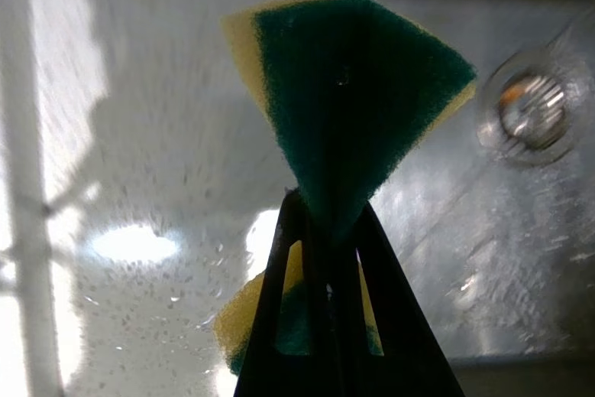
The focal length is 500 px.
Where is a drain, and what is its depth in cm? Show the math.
Position in the image: (536, 96)
Edges: (495, 154), (577, 58)
Span in pixels = sqrt((577 - 495)^2 + (154 - 58)^2) = 126 px
True span ≈ 12.8 cm
Depth = focal length * true span / span in pixels = 500 * 12.8 / 126 = 50.8 cm
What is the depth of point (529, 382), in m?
0.491
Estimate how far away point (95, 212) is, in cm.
26.8
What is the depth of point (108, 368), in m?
0.286
